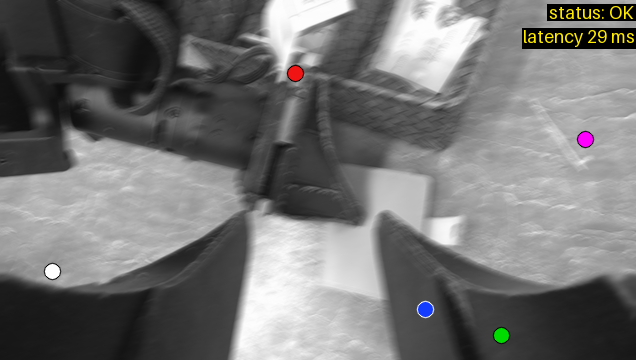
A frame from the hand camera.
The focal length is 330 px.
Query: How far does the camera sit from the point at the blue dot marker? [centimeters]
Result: 8.2
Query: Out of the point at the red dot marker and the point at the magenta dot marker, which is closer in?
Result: point at the red dot marker
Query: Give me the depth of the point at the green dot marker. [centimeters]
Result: 5.4
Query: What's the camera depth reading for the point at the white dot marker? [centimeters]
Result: 35.4
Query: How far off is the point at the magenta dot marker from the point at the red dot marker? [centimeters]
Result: 23.7
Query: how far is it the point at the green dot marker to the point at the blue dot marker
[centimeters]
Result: 2.9
